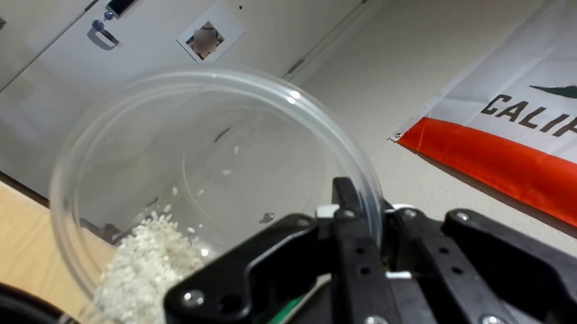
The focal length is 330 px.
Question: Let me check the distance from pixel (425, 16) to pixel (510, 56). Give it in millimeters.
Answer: About 789 mm, straight-line.

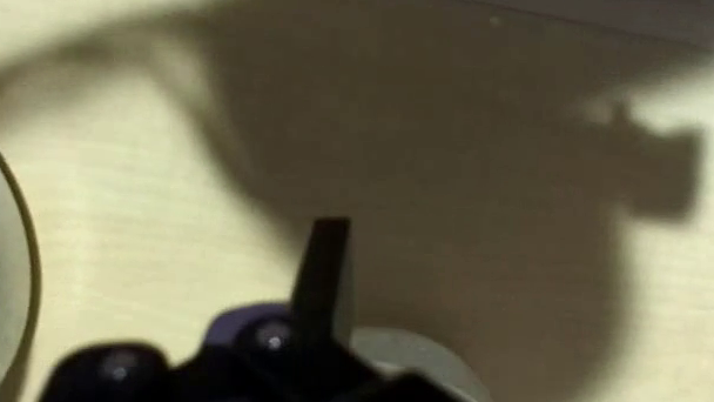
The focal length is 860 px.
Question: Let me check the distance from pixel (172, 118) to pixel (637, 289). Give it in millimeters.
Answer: About 225 mm, straight-line.

